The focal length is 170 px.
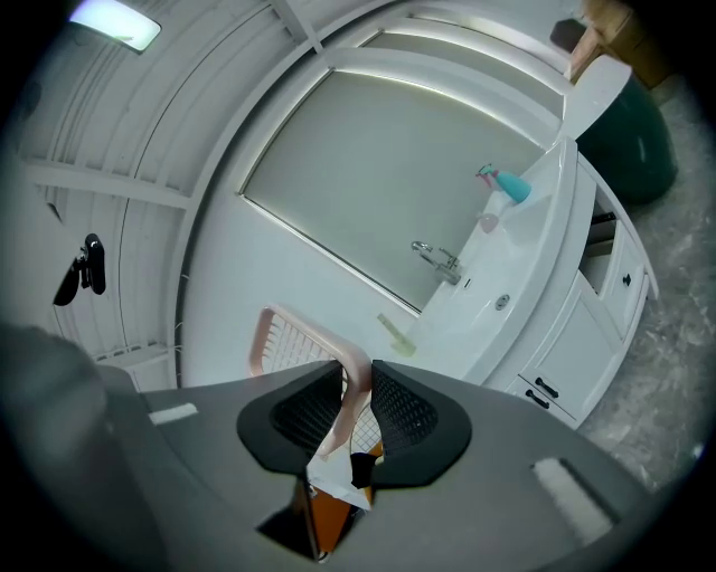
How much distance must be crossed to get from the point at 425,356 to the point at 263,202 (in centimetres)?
148.8

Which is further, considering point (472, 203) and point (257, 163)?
point (257, 163)

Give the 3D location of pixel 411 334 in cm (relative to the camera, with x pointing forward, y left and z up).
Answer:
(76.3, -24.2, -24.7)

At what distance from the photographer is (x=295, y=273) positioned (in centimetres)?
94.3

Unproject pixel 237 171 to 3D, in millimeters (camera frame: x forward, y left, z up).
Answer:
(1085, 1025, 935)

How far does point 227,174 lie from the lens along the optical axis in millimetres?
1075

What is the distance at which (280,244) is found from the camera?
964 millimetres

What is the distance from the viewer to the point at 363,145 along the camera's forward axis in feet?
3.095

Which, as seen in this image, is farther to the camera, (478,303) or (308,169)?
(308,169)

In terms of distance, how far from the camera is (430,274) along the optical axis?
88.8 cm

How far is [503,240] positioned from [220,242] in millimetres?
1793

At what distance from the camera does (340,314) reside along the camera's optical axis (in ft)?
2.893

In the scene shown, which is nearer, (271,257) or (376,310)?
(376,310)

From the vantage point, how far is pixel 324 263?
2.917ft

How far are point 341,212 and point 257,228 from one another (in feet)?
1.898

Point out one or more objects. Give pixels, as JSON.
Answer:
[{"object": "dish", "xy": [293, 341]}]

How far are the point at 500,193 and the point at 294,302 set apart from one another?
123.4 cm

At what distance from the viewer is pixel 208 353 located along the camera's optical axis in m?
1.325
